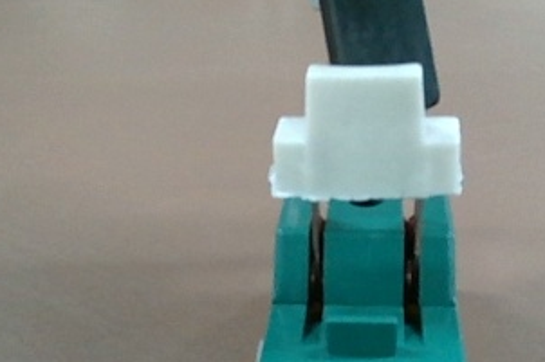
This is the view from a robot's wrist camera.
Prompt: Because of the white lever, which side of the frame is the risky lane, right or left?
Response: right

Prompt: Which half of the picture (left or right) would you mask so that the white lever disappears?
Response: right

